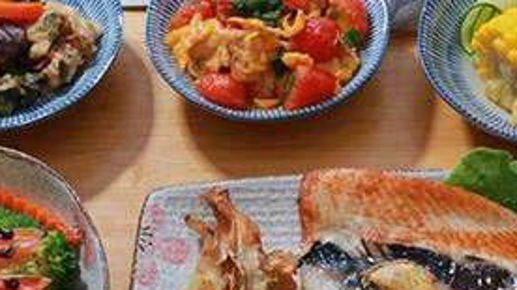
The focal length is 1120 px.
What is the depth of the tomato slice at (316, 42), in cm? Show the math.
Edge pixels: (291, 39), (342, 39)
Actual size ≈ 2.4 cm
Size in pixels = 342 - 291 = 51 px
Distance from the camera = focal length × actual size / size in pixels = 1120 × 2.4 / 51 = 52.7 cm
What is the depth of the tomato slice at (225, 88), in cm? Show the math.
Edge pixels: (195, 84), (249, 99)
Actual size ≈ 2.6 cm
Size in pixels = √((249 - 195)² + (99 - 84)²) = 56 px
Distance from the camera = focal length × actual size / size in pixels = 1120 × 2.6 / 56 = 52.0 cm
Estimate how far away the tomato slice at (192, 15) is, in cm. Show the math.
Edge pixels: (167, 26), (213, 9)
Actual size ≈ 2.4 cm
Size in pixels = √((213 - 167)² + (26 - 9)²) = 49 px
Distance from the camera = focal length × actual size / size in pixels = 1120 × 2.4 / 49 = 54.9 cm
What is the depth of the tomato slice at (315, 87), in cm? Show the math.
Edge pixels: (291, 87), (339, 87)
Actual size ≈ 2.2 cm
Size in pixels = 339 - 291 = 48 px
Distance from the camera = focal length × actual size / size in pixels = 1120 × 2.2 / 48 = 51.3 cm
